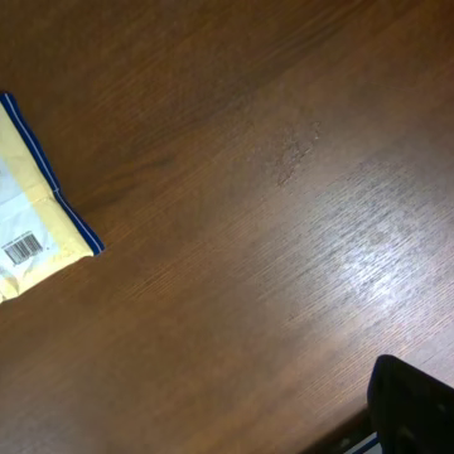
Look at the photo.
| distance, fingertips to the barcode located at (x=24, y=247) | 242 millimeters. |
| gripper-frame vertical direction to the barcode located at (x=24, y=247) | Down. |
